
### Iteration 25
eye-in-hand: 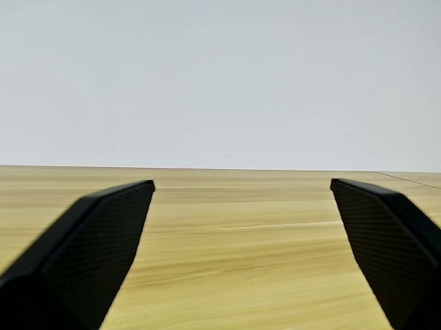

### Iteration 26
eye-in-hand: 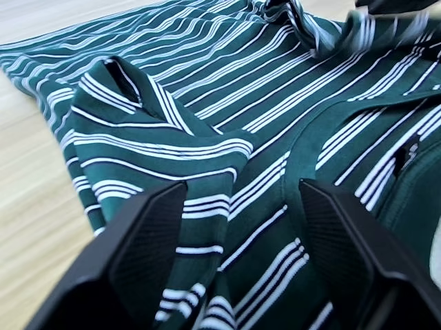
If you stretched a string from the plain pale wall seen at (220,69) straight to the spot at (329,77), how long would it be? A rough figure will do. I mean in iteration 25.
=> around 341 millimeters
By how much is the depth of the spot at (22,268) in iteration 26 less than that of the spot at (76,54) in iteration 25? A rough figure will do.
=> 428 millimeters
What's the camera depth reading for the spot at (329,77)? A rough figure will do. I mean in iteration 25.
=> around 646 millimeters
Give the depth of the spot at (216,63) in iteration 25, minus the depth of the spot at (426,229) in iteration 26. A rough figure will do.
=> 468 millimeters
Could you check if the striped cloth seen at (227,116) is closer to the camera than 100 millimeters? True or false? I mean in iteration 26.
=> false
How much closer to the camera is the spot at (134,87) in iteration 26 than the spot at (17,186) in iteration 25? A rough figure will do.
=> 286 millimeters
